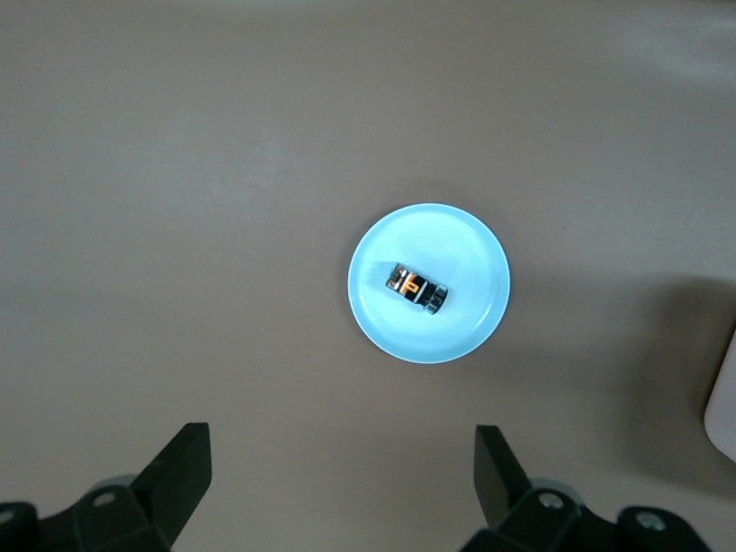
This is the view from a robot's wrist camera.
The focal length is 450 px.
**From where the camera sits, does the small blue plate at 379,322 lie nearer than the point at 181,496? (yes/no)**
No

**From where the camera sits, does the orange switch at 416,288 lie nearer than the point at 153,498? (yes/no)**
No

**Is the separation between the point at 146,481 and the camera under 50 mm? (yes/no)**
No

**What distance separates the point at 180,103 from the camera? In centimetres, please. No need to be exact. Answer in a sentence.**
From where the picture was taken, the point at 180,103 is about 53 cm away.

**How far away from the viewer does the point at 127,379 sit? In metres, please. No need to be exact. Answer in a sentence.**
In this image, the depth of the point at 127,379 is roughly 0.56 m.

